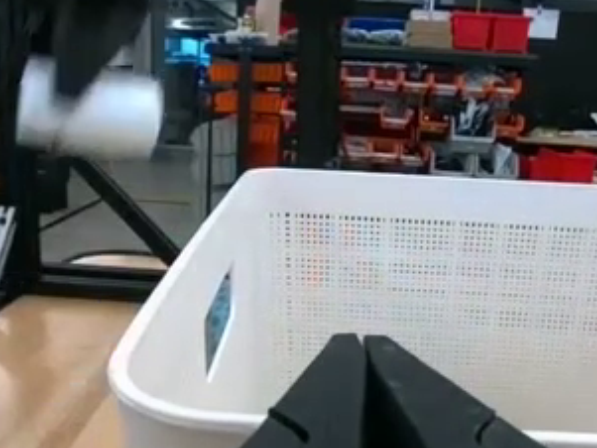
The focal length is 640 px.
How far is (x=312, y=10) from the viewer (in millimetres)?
650

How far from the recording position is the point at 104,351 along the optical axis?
0.624 meters

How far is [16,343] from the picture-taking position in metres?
0.636

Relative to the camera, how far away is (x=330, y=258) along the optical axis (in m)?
0.387

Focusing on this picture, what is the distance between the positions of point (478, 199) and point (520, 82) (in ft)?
6.120

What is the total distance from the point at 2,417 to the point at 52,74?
1.010 feet

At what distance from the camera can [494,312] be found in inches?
15.31

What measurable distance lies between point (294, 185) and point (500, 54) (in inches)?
75.10

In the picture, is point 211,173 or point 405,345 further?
point 211,173

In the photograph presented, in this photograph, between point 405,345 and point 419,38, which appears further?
point 419,38

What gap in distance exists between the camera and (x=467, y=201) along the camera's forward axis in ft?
1.248

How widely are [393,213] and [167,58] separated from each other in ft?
14.903

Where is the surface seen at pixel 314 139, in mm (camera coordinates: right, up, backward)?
(16, 86, -669)

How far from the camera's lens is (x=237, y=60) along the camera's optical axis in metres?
2.559

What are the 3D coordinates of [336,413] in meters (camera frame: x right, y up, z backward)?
(0.004, -0.022, -0.074)

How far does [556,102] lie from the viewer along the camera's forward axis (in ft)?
11.904

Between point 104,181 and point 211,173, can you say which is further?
point 211,173

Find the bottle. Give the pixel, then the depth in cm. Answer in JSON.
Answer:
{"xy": [98, 115], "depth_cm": 34.8}
